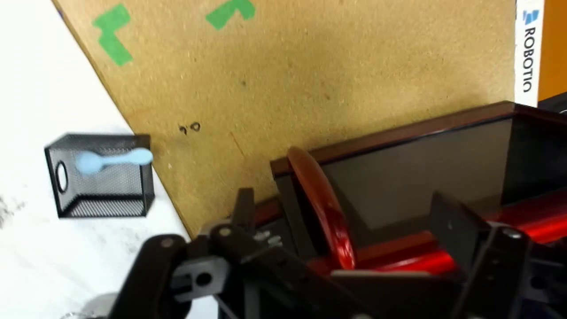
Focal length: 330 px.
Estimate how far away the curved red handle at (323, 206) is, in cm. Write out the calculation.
Real span ≈ 2.3 cm
Endpoints: (315, 211), (337, 200)
Span in pixels = √((337 - 315)² + (211 - 200)²) = 25 px
Depth = focal length × real span / span in pixels = 330 × 2.3 / 25 = 30.4 cm
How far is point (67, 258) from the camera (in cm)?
50.4
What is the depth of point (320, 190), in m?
0.317
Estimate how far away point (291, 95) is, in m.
0.473
